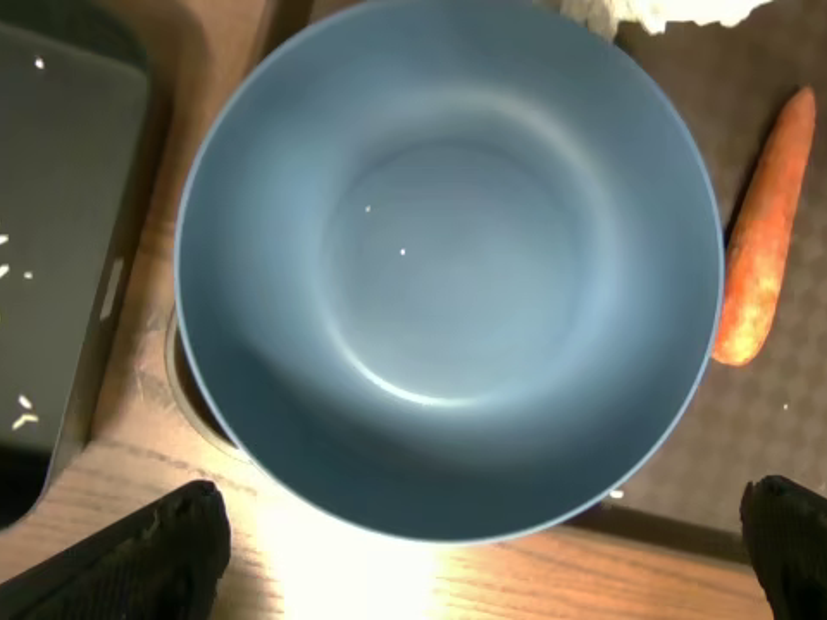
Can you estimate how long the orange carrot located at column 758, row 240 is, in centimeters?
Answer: Around 12.7 cm, longest side.
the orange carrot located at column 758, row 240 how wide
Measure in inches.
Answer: It's about 1.0 in across.
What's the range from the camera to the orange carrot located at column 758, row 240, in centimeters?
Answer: The depth is 25.2 cm.
